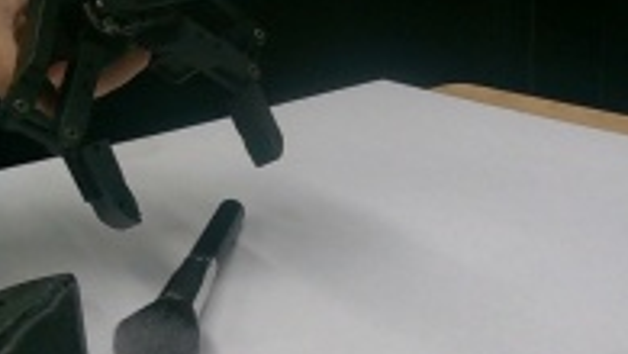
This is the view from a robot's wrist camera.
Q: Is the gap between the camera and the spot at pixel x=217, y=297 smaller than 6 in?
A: no
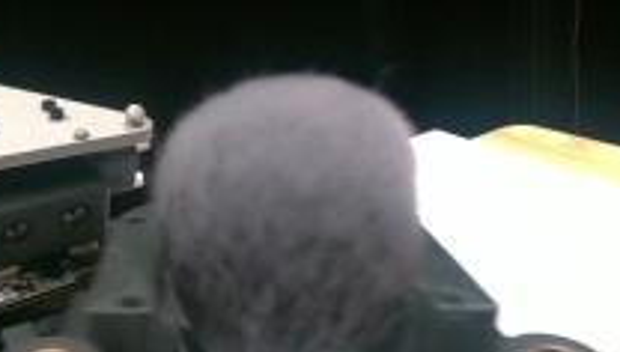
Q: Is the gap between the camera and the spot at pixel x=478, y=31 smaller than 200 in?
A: yes
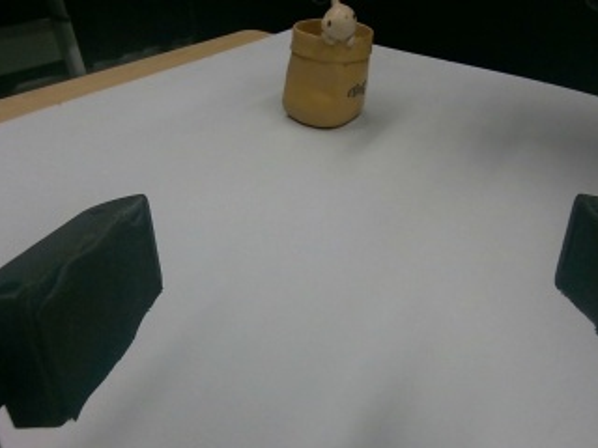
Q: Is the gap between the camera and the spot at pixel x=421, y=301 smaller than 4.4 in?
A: no
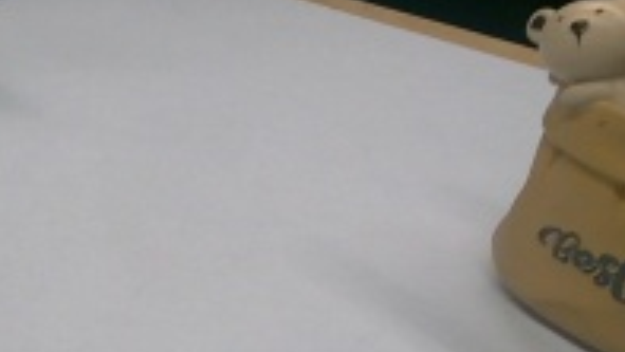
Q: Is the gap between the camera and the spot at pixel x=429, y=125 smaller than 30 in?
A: yes
